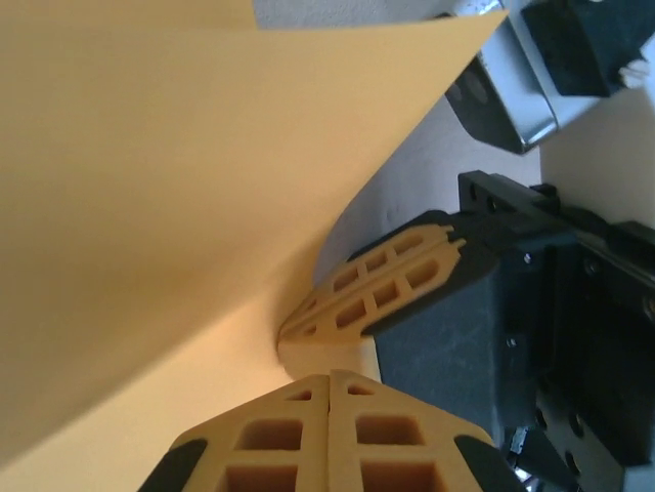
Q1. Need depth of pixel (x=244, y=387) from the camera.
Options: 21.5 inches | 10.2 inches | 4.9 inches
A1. 4.9 inches

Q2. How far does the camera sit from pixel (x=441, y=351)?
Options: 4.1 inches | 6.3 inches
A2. 4.1 inches

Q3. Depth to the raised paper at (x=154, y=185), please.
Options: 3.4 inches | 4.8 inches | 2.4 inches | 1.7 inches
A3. 3.4 inches

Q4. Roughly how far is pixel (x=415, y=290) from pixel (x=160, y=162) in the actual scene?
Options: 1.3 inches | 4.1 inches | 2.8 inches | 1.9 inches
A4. 2.8 inches

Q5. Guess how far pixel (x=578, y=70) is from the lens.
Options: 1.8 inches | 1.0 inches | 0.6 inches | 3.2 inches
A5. 3.2 inches

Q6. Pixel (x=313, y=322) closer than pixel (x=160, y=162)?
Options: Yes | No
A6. No

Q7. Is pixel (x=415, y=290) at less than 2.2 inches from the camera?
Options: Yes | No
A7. No

